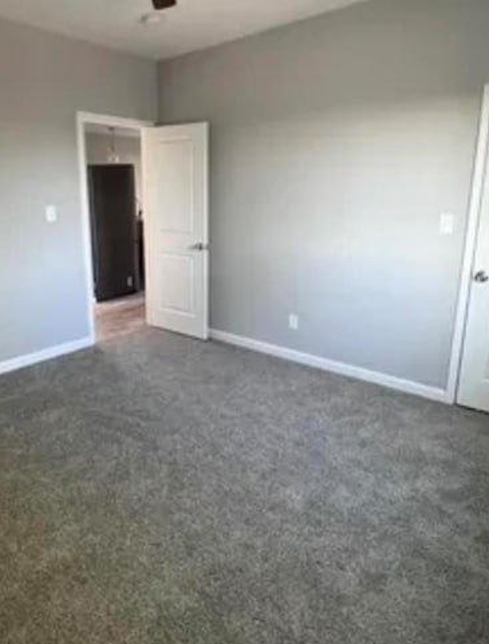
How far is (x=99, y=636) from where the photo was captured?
165cm

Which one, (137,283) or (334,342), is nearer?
(334,342)

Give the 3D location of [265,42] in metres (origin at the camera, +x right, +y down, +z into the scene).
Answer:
(0.17, -2.22, 3.61)

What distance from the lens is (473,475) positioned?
256 centimetres

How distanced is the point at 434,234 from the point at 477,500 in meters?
1.62

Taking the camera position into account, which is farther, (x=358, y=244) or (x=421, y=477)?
(x=358, y=244)

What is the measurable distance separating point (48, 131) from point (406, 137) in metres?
2.67

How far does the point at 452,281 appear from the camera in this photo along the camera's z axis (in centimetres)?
316

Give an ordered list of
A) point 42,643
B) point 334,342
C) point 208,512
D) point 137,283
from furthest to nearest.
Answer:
point 137,283 → point 334,342 → point 208,512 → point 42,643

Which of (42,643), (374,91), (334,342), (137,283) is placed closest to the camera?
(42,643)

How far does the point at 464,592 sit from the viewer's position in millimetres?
1869

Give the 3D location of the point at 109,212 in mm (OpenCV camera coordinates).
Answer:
(-1701, -1403, 5822)

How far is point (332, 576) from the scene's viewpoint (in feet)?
6.31

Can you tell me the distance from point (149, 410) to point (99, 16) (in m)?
2.77

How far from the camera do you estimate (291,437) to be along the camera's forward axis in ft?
9.49

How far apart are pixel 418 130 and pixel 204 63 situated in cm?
204

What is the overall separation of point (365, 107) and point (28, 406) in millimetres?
3050

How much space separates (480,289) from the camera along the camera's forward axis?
3.06m

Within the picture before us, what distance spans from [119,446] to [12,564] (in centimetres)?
88

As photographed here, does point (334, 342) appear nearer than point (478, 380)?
No

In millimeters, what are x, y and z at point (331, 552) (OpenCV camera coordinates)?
(348, 920, 2040)

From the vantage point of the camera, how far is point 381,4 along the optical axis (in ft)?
9.87

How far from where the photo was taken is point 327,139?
11.3 feet
